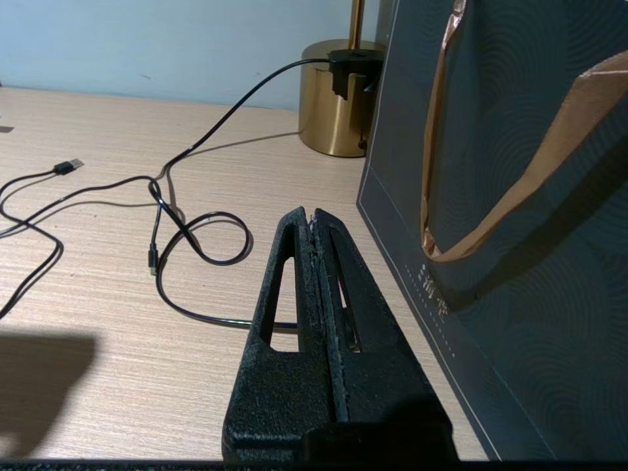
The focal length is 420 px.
**Question:** Assess if point <494, 241> is at a larger distance from the camera than point <176, 263>. (Y/N)
**Answer:** N

**Question:** Between point <17, 311> and point <537, 426>, which is at greater depth?
**Answer:** point <17, 311>

**Question:** Estimate the distance that separates point <17, 311> and point <191, 135>. (in meters) Just the number.
**Answer:** 0.299

**Question:** Point <394, 59> nearer to the lens than point <191, 135>? (Y/N)
**Answer:** Y

